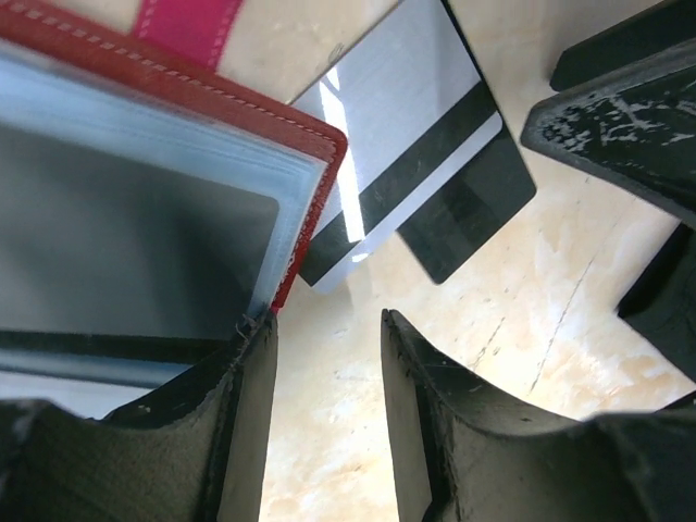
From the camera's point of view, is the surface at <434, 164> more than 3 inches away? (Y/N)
Y
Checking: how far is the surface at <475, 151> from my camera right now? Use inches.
Close to 6.5 inches.
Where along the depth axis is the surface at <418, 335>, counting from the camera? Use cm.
It's roughly 12.6 centimetres from the lens.
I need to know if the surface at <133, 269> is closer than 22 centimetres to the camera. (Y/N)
Y
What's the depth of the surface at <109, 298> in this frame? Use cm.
12.4 centimetres or so.
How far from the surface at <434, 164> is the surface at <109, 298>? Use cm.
Estimated: 10.9 centimetres.
